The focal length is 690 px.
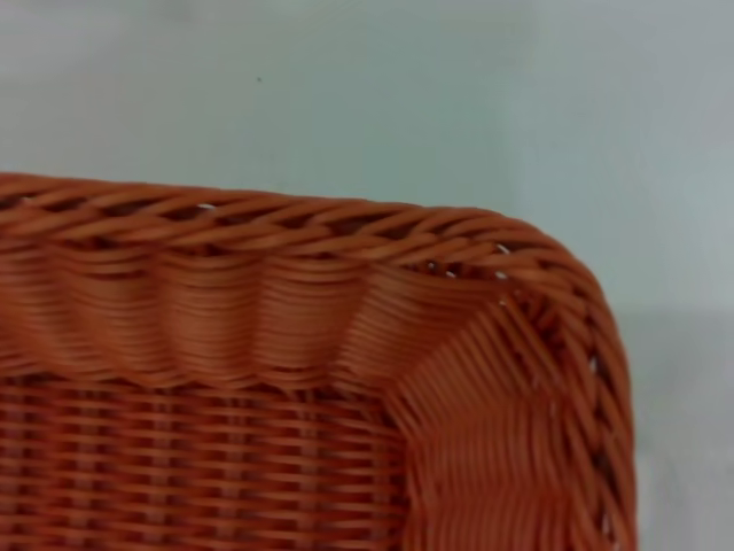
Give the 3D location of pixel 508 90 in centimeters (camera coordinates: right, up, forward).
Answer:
(5.4, 7.5, 28.2)

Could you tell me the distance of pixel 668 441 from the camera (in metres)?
0.260

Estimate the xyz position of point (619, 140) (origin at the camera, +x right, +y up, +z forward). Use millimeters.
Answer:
(99, 55, 283)

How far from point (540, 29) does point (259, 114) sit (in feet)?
0.397

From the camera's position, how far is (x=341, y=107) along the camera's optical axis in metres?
0.272

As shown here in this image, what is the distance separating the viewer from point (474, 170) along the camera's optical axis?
0.272 m

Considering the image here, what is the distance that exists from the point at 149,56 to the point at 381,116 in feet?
0.302

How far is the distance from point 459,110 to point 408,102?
20mm

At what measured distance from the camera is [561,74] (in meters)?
0.286

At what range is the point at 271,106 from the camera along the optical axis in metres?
0.270

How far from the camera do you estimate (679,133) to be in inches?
11.29

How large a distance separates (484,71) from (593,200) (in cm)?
6.8

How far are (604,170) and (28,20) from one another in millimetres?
231

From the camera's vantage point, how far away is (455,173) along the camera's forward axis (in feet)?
0.889

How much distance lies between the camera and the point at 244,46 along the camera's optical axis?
0.275m

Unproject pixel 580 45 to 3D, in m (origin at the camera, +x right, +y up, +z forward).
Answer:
(0.085, 0.096, 0.289)

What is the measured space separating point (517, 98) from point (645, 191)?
6.3cm

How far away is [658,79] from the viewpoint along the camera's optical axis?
0.290m
